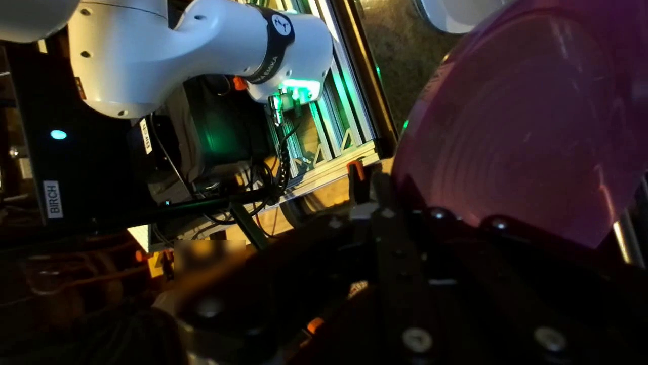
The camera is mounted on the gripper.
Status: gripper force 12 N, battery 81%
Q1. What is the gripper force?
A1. The gripper force is 12 N.

Q2. Need depth of the smaller tag seen at column 146, row 135 from the camera. Answer in centimeters.
A2. I'd say 76.7 cm.

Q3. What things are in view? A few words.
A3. Robot arm, pink translucent object, cables, metal rails, labels

Q4. Give me the range from the camera to pixel column 455, row 239. Answer in centimeters.
A4. Around 12.0 cm.

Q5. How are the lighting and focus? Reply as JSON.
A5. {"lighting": "dim and uneven", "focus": "soft, blurry up close"}

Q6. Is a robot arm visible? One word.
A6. Yes

